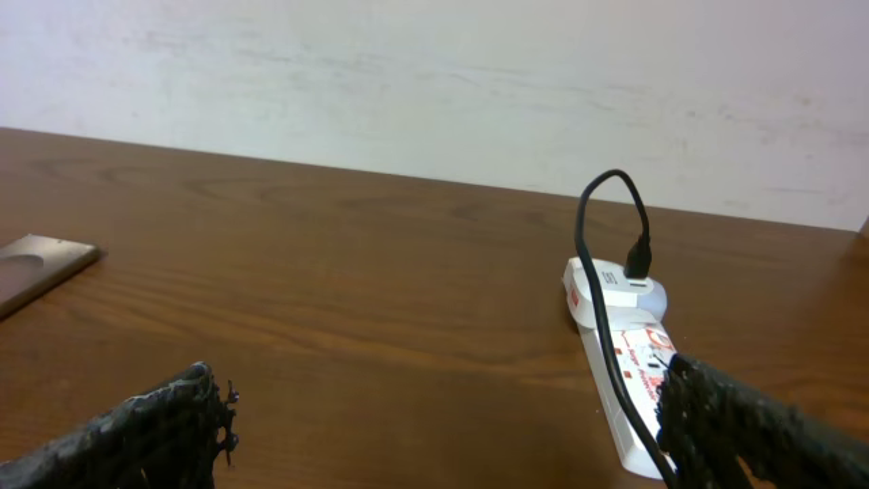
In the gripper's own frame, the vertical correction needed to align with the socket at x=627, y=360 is 0.125 meters down.
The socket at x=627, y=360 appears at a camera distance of 0.297 meters.
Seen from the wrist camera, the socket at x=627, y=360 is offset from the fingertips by 0.133 meters right.
